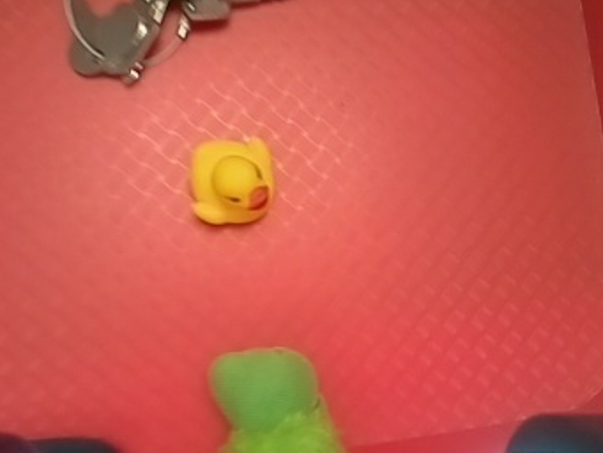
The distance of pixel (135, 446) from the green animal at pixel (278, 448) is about 2.5 inches.
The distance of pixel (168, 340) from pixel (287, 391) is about 2.1 inches.
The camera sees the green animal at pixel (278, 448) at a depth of 7.4 inches.
